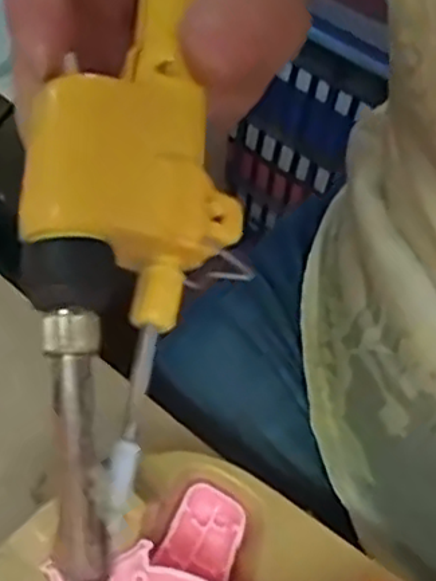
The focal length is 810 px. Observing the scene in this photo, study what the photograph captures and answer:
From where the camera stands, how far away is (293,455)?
0.383m

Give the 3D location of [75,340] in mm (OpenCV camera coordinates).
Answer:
(-28, 10, 161)

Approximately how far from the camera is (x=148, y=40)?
19.0 cm

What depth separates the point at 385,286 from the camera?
346mm

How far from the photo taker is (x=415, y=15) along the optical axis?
0.823 ft

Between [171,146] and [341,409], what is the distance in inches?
8.97

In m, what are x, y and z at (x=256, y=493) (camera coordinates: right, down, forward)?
(0.012, 0.063, 0.255)

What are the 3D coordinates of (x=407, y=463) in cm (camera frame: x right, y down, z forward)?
(7.6, 7.0, 33.4)

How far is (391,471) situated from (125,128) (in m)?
0.227

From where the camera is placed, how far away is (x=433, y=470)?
1.061 feet

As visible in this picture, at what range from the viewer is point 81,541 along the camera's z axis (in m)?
0.159

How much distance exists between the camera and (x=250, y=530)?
0.249 meters

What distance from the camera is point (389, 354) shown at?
0.335 meters

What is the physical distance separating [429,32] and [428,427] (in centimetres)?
15.0

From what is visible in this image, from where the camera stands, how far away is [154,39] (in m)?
0.191

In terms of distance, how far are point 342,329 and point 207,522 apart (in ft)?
0.470
